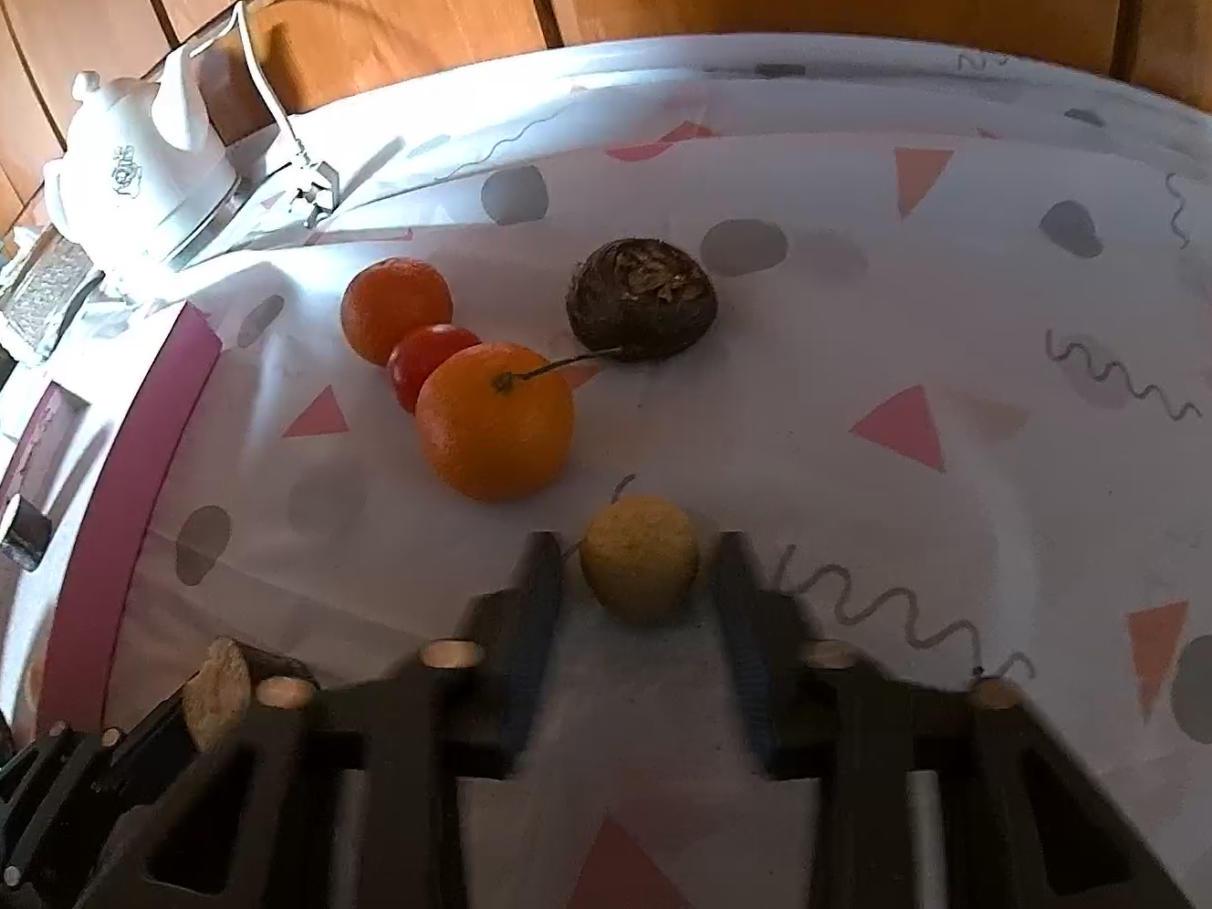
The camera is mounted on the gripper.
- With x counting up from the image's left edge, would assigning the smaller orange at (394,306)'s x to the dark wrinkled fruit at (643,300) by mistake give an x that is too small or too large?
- too small
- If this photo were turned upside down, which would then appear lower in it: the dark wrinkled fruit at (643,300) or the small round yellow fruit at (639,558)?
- the dark wrinkled fruit
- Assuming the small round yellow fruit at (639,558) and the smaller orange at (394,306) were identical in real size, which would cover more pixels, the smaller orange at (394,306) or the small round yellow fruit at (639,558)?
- the small round yellow fruit
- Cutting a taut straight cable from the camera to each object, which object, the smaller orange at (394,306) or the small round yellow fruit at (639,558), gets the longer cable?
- the smaller orange
